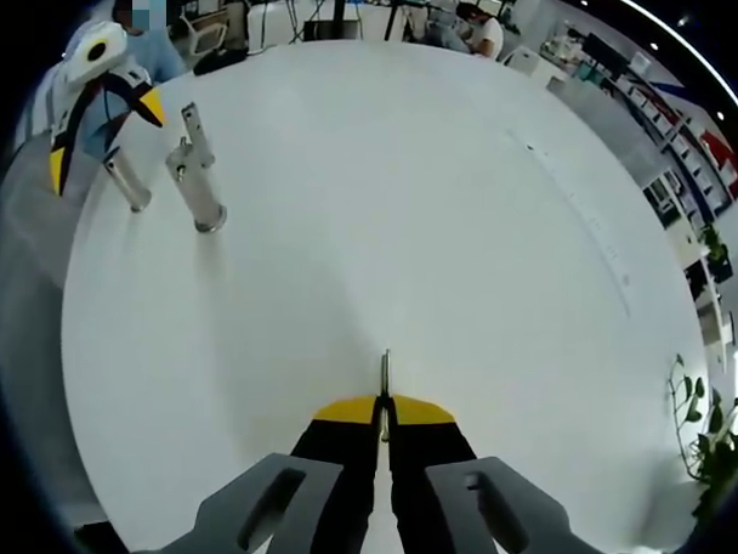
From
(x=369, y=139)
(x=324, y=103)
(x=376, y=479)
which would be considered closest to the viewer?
(x=376, y=479)

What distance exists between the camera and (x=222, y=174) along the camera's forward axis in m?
0.182

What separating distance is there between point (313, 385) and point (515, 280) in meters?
0.158

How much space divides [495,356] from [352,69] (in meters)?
0.423

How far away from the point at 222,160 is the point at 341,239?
0.467 feet

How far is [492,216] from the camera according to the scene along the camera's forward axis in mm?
197

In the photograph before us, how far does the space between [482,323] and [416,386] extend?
60 millimetres

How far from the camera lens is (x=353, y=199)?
18.3cm

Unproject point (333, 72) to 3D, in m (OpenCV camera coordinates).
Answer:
(-0.057, -0.309, 0.295)

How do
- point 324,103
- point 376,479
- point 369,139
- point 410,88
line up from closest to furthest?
1. point 376,479
2. point 369,139
3. point 324,103
4. point 410,88

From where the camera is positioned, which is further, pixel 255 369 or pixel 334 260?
pixel 334 260

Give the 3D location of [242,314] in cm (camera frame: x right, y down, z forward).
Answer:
(-7.5, 2.1, 13.7)

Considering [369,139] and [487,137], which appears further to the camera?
[487,137]

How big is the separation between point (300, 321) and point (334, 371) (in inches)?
1.33

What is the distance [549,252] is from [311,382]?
0.219 m

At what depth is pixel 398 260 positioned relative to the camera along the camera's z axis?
0.165 metres

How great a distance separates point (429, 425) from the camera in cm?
7.6

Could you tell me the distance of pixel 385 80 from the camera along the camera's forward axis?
0.296 metres

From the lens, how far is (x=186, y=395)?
111 millimetres

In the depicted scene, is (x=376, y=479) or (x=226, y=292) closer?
(x=376, y=479)

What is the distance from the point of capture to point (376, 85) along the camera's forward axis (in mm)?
283

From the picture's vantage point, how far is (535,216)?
0.685 feet

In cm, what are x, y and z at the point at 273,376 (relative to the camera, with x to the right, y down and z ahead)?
(-5.2, 5.3, 12.5)
